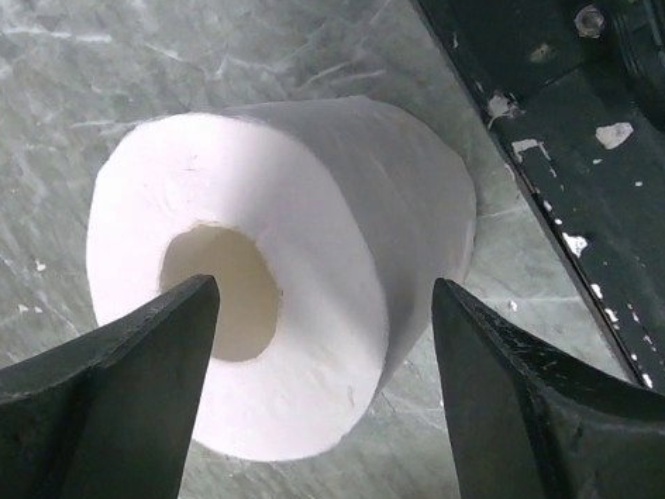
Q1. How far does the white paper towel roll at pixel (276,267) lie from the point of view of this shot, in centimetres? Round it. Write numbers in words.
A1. fifteen centimetres

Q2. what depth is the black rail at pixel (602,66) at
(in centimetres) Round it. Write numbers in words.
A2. nineteen centimetres

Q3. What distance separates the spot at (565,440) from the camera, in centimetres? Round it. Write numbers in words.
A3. six centimetres

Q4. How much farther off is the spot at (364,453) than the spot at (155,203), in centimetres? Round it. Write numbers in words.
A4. twelve centimetres

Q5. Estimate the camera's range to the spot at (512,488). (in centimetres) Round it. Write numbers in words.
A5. eight centimetres

